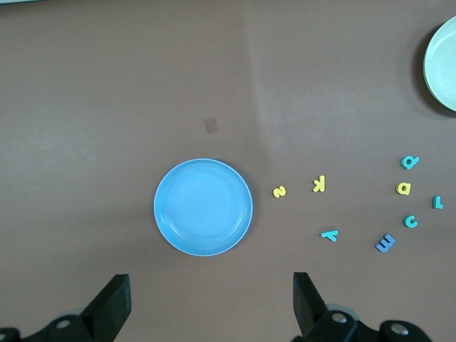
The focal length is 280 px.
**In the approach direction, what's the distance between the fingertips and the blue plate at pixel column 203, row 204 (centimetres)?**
It's 40.3 centimetres.

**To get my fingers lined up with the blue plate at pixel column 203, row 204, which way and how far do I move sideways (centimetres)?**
Around 4.6 centimetres left.

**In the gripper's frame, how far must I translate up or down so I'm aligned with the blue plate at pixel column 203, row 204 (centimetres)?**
You'd move 3.6 centimetres down.

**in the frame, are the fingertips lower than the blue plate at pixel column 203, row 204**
Yes.

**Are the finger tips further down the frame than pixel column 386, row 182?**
Yes.

